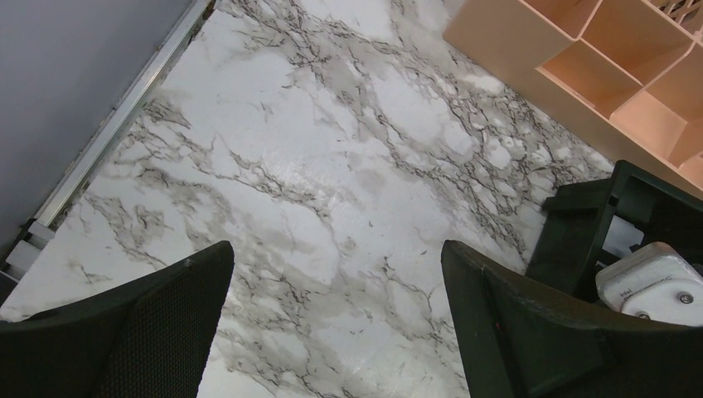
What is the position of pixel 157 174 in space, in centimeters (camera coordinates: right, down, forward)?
(-16.7, -2.5, 30.3)

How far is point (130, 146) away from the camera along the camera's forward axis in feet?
0.99

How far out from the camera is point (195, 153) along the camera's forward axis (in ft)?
1.01

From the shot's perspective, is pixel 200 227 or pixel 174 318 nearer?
pixel 174 318

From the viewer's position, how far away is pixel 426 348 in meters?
0.32

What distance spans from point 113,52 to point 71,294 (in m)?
0.20

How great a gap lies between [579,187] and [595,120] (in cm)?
6.6

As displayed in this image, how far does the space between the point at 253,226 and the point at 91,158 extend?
149mm

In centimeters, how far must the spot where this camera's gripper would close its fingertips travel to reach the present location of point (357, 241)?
17.3

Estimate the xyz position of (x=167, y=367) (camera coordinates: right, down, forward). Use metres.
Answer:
(-0.050, 0.044, 0.096)

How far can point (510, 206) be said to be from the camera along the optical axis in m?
0.34

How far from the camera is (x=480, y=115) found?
1.123 feet

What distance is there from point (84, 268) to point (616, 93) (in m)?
0.48

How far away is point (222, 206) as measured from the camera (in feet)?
1.01

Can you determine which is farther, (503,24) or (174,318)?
(503,24)

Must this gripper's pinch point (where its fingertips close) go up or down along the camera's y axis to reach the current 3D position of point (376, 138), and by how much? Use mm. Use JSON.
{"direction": "up", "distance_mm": 77}

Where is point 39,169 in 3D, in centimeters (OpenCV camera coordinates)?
(-25.8, -2.8, 29.0)

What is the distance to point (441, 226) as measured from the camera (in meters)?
0.33

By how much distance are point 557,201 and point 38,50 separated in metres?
0.42

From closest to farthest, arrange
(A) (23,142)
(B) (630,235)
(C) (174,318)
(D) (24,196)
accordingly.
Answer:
(C) (174,318), (A) (23,142), (D) (24,196), (B) (630,235)

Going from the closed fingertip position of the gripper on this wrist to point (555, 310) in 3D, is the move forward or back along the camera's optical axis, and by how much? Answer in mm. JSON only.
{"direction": "back", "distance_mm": 73}

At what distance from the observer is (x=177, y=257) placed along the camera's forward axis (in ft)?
0.99

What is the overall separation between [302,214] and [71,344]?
9.97 inches

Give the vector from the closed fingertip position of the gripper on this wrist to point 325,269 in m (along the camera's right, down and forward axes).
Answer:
(-0.019, 0.039, 0.167)

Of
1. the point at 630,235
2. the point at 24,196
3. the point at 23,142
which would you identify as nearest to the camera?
the point at 23,142

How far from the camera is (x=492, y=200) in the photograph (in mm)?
339
